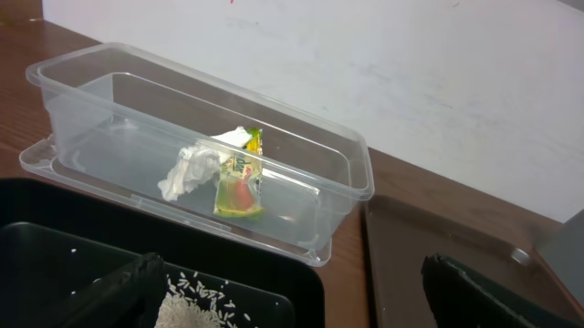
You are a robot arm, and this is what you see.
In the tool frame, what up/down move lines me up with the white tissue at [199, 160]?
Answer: down: 4.1 cm
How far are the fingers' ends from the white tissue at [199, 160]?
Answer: 19.3 cm
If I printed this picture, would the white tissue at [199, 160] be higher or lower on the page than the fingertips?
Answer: higher
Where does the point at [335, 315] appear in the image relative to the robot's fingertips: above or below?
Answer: below
